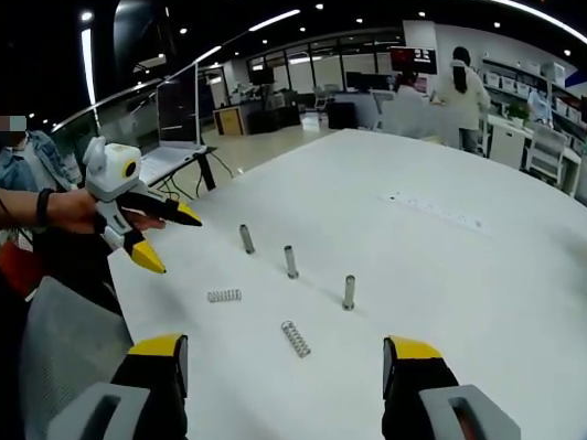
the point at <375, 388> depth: 19.4 centimeters
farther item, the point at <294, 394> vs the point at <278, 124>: The point at <278, 124>
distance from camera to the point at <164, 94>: 61.6 centimeters
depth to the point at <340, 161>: 74.8 centimeters
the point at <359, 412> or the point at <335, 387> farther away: The point at <335, 387>
